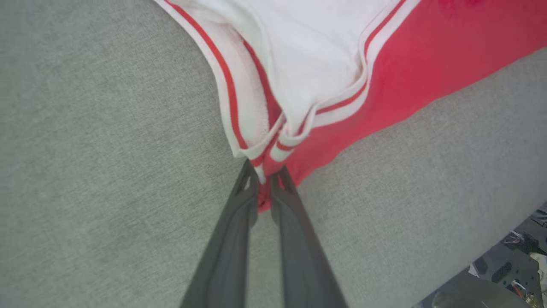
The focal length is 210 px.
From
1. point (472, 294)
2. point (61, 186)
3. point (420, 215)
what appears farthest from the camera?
point (472, 294)

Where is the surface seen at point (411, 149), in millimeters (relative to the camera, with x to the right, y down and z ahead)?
(101, 2, 152)

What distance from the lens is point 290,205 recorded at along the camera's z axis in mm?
74

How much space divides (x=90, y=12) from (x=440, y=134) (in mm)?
266

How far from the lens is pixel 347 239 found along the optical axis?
0.484 ft

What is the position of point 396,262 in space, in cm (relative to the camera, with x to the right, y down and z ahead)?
(9.4, 8.9, 15.6)

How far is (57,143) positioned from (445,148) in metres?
0.271

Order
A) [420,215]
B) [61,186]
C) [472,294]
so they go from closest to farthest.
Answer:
[61,186], [420,215], [472,294]

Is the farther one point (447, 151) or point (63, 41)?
point (447, 151)

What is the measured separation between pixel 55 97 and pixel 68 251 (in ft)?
0.325

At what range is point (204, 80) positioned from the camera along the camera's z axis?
135 mm

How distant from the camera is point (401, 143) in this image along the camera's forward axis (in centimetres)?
15.0

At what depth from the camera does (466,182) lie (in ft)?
0.528

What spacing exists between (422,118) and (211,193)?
0.160 meters

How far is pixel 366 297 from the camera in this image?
6.07 inches

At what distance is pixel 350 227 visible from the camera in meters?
0.147

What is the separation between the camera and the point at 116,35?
133 millimetres

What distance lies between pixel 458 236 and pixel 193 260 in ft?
0.674

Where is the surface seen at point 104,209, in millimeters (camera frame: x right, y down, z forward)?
(-106, 40, 126)

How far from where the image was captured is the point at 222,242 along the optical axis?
0.062 m

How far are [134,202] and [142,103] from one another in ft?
0.206

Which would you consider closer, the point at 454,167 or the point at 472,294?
the point at 454,167
